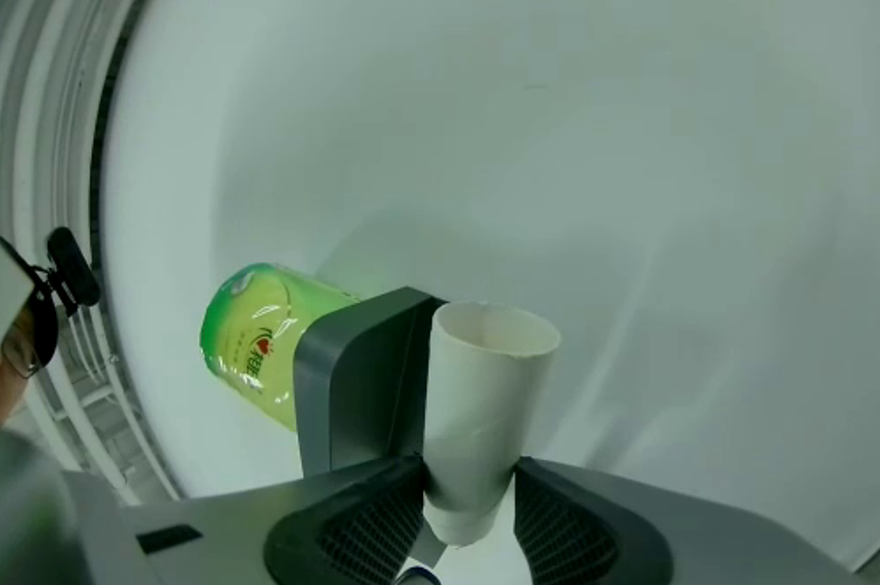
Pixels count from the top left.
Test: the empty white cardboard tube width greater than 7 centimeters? no
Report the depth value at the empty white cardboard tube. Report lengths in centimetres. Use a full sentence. The scene depth at the empty white cardboard tube is 7.7 centimeters.
